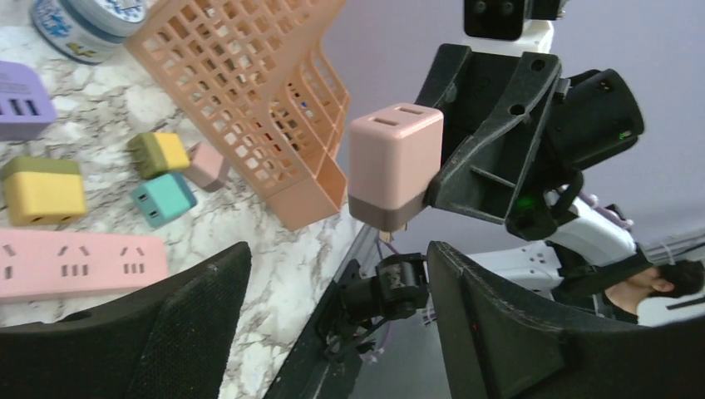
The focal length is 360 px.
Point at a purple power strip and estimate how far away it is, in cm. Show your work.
Position in the image: (27, 112)
Edge pixels: (28, 67), (28, 140)
Size in the image = 140 − 67 = 73 px
Real size ≈ 5.4 cm
Depth = focal length × real size ÷ size in the image = 360 × 5.4 ÷ 73 = 26.6 cm
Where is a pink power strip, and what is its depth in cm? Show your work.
Position in the image: (57, 263)
Edge pixels: (84, 233), (84, 295)
Size in the image = 295 − 233 = 62 px
Real size ≈ 4.6 cm
Depth = focal length × real size ÷ size in the image = 360 × 4.6 ÷ 62 = 26.7 cm
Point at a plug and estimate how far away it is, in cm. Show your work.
Position in the image: (162, 197)
Edge pixels: (152, 179), (175, 218)
Size in the image = √((175 − 152)² + (218 − 179)²) = 45 px
Real size ≈ 4.2 cm
Depth = focal length × real size ÷ size in the image = 360 × 4.2 ÷ 45 = 33.6 cm
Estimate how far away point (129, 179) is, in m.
0.345
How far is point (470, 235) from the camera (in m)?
0.829
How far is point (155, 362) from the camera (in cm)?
7.6
